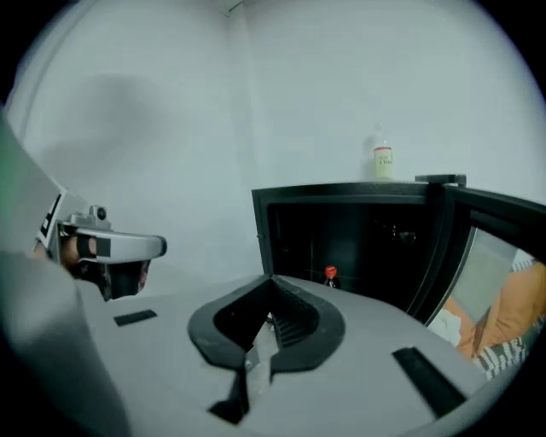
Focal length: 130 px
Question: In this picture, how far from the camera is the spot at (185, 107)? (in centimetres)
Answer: 40.5 centimeters, roughly.

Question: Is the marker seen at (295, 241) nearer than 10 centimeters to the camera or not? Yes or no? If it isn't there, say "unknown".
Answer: unknown

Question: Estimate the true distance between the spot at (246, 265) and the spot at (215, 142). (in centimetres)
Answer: Just about 70.4 centimeters.

